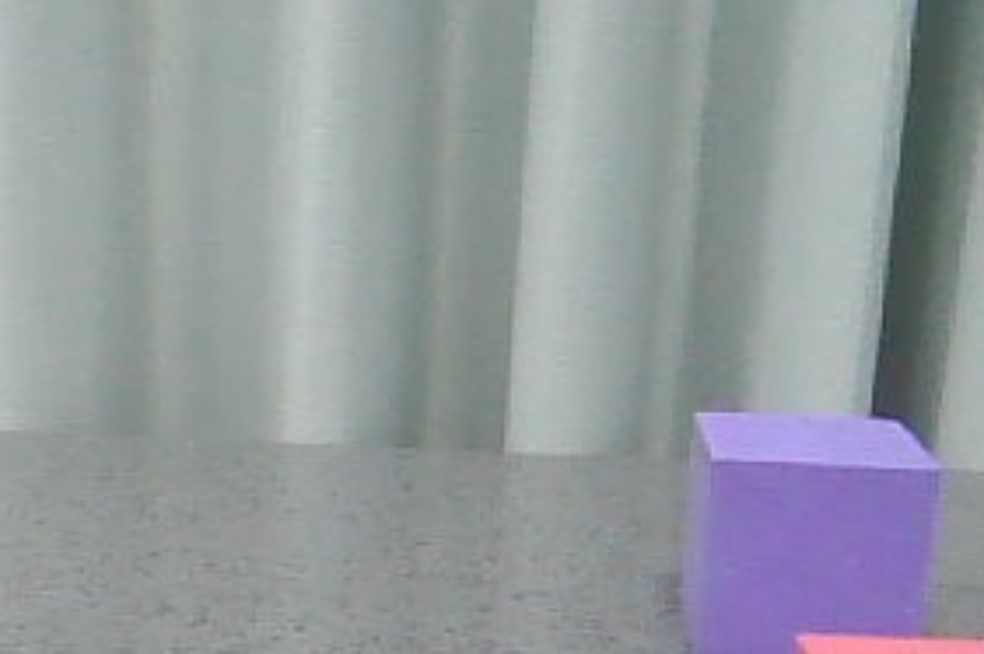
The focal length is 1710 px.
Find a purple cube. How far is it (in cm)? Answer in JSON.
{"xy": [810, 529], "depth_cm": 46.9}
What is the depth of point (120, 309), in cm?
73.6
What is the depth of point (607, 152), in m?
0.685
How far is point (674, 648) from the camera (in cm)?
49.4
